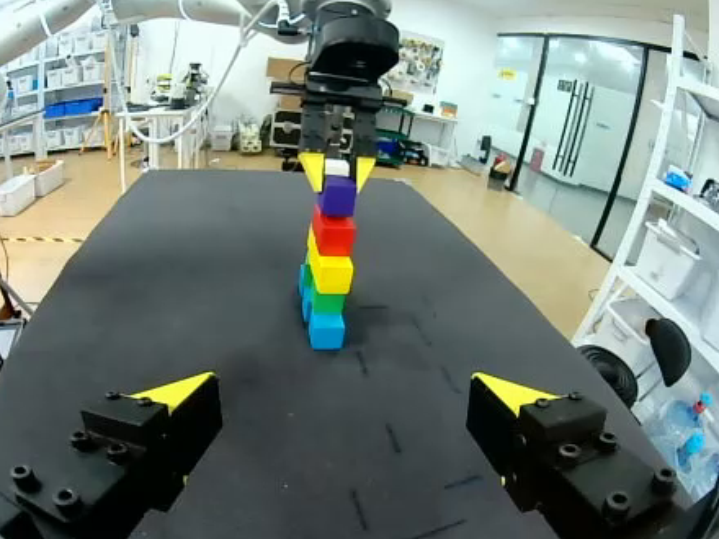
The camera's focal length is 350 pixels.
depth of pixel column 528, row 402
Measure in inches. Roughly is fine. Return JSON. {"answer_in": 3}
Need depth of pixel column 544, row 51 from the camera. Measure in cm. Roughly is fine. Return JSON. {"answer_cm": 331}
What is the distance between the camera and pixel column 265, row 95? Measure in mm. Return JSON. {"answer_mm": 3712}
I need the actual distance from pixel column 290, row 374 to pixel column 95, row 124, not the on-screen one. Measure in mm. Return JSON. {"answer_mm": 4627}
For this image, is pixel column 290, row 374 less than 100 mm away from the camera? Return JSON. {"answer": false}
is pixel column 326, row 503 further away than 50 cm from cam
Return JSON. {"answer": false}
